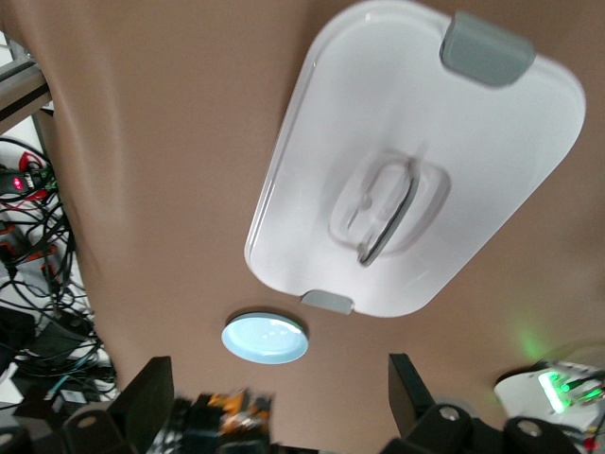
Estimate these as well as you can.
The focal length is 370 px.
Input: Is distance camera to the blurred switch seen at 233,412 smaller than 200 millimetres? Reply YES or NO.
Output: NO
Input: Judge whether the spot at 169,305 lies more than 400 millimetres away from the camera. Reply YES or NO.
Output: YES
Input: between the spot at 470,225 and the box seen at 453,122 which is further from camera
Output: the spot at 470,225
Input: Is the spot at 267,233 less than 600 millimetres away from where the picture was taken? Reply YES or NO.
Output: YES
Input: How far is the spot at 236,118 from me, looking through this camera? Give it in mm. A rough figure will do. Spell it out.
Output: four hundred sixty-nine millimetres
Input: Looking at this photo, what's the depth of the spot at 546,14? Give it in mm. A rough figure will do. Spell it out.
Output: three hundred seventy-five millimetres
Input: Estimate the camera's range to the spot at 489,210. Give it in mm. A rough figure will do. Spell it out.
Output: three hundred fifty-one millimetres
